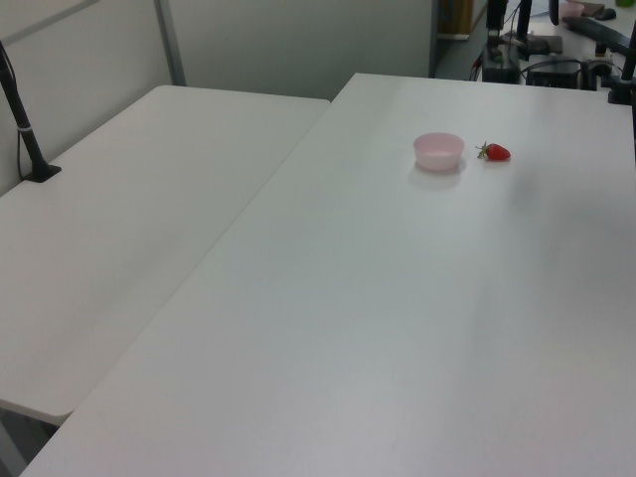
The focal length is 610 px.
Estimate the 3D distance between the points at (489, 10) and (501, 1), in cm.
2.5
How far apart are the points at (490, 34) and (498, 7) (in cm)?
5.8
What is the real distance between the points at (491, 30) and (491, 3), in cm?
5.6
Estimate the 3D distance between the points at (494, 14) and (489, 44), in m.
0.065
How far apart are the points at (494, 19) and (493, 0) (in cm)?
13.4
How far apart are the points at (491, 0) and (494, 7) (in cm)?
1.4
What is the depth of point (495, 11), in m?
1.124
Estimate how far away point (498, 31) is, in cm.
116.5
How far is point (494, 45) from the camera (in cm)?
117.8
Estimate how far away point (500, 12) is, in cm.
112.2
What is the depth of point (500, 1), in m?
1.113
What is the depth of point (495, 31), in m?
1.160
